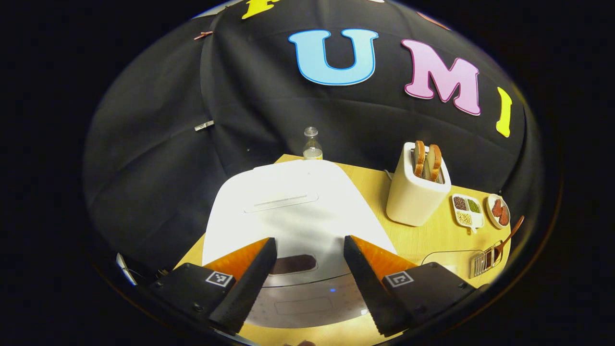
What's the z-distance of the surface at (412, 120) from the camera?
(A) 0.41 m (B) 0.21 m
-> (A) 0.41 m
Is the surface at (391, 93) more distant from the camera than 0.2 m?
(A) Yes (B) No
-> (A) Yes
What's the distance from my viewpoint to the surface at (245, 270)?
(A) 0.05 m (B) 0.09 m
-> (B) 0.09 m
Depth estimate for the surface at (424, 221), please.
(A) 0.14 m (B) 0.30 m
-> (B) 0.30 m
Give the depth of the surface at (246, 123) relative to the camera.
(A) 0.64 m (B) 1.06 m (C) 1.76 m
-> (A) 0.64 m
